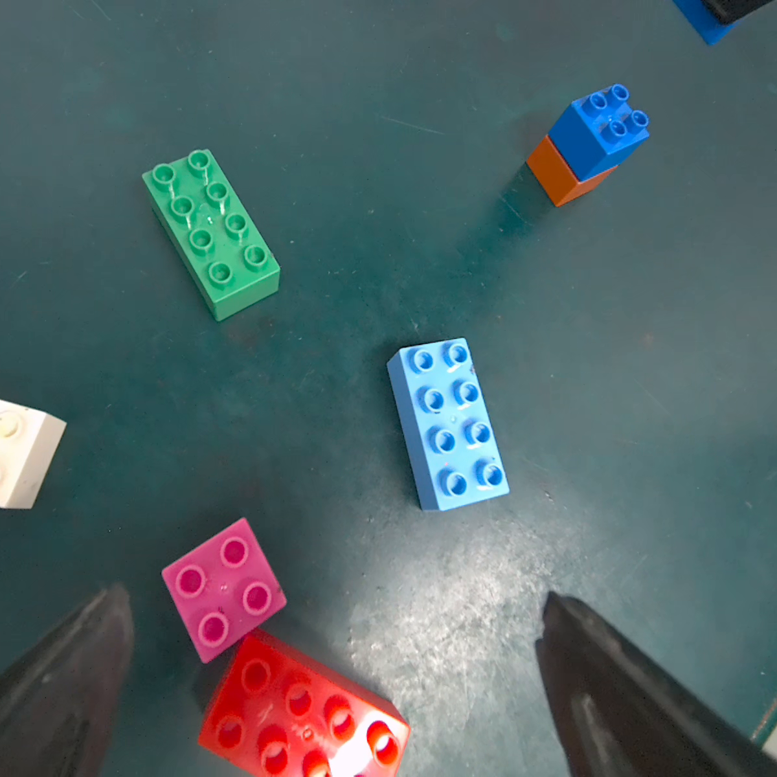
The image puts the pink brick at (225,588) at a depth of 14.5cm.
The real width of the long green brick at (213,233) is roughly 3.1cm.
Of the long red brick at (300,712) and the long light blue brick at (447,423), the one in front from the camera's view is the long red brick.
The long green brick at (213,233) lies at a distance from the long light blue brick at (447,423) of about 11.9cm.
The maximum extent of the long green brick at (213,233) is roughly 6.7cm.
